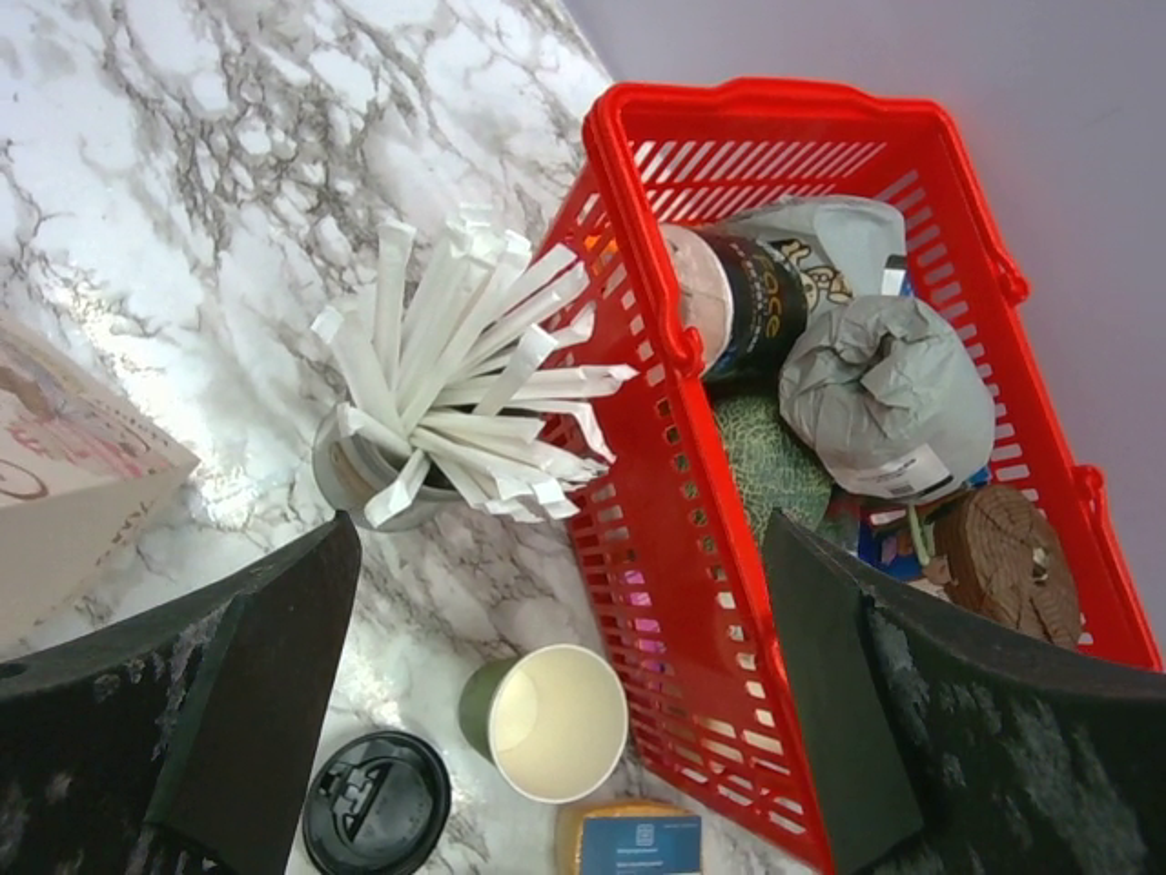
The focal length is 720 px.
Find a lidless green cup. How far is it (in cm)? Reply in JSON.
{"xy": [543, 715], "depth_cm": 46.6}
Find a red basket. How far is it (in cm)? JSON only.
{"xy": [669, 564], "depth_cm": 42.7}
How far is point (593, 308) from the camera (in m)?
0.399
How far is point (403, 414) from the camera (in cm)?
40.4
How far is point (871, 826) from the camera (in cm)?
9.4
